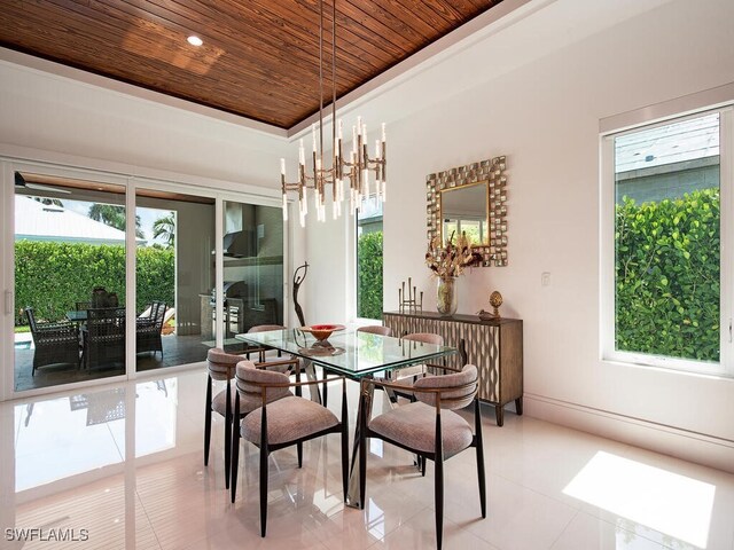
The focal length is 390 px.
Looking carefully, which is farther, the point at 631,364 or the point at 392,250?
the point at 392,250

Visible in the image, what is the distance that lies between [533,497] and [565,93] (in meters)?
3.09

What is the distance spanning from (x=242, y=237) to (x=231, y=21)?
3206 mm

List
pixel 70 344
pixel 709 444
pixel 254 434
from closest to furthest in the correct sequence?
1. pixel 254 434
2. pixel 709 444
3. pixel 70 344

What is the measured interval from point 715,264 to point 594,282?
2.40ft

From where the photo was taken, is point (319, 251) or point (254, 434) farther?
point (319, 251)

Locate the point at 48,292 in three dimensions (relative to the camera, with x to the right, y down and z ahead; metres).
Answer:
(-3.43, 0.19, 4.15)

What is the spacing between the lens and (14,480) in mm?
2412

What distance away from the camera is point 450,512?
6.80ft

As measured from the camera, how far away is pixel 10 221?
3906 mm

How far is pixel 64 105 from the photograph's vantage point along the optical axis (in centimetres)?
417

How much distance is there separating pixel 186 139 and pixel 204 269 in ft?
5.71

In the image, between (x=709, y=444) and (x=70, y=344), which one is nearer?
(x=709, y=444)

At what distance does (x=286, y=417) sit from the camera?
2.13 m

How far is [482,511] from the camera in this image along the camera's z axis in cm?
204

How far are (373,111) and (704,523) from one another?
435 cm

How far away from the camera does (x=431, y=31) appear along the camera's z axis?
3195 millimetres

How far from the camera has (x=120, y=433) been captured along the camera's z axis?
122 inches

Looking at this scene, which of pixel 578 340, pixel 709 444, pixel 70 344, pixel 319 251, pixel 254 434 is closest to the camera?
pixel 254 434

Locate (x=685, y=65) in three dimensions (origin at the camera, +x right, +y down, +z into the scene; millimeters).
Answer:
(2192, -1442, 2656)

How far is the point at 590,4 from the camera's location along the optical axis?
2.68 metres

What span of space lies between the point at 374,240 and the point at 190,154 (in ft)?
8.84

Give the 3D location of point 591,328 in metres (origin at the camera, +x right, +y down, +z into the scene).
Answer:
(1.82, 0.43, 3.13)
